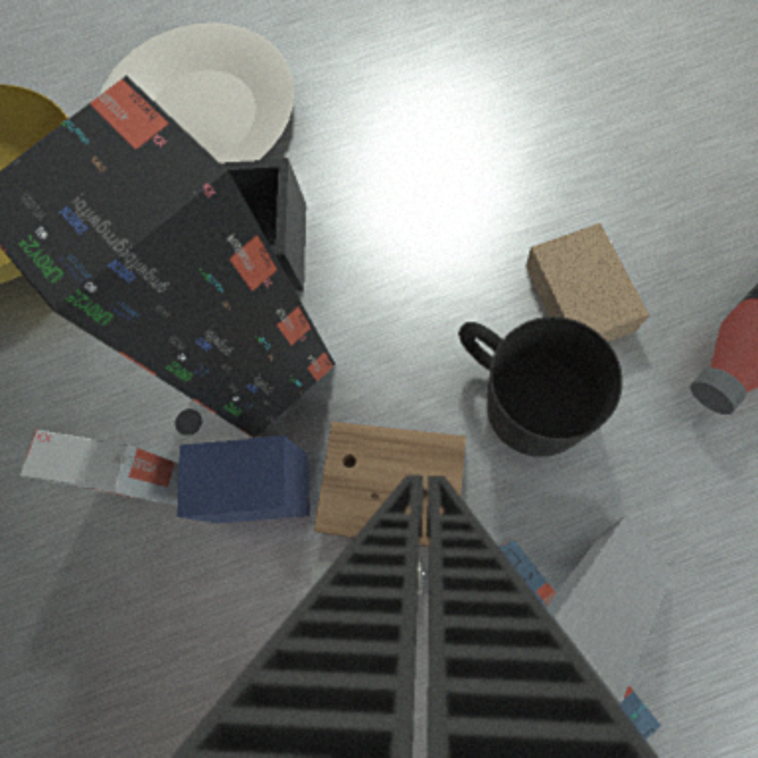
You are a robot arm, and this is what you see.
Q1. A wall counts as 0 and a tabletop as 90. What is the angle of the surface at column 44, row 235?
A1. 90 degrees.

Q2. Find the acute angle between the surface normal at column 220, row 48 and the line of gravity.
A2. 23 degrees.

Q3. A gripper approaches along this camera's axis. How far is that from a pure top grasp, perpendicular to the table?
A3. 18 degrees.

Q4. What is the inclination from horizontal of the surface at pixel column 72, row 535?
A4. 0 degrees.

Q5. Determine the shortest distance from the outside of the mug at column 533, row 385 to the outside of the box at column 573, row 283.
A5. 6 millimeters.

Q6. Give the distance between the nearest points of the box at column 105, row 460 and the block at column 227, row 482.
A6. 19 millimeters.

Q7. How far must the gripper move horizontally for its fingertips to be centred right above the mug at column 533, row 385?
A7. 112 millimeters.

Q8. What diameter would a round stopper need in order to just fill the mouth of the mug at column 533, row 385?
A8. 74 millimeters.

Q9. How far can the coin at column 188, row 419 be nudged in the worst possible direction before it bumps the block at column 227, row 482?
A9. 28 millimeters.

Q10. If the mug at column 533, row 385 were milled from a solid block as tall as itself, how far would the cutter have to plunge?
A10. 64 millimeters.

